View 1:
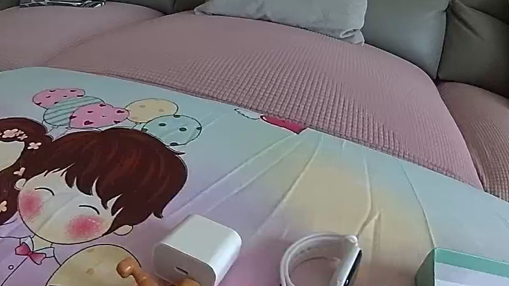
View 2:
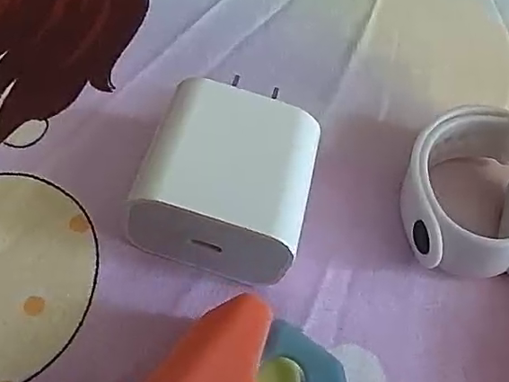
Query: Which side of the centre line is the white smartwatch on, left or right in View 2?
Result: right
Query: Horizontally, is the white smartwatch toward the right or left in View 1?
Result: right
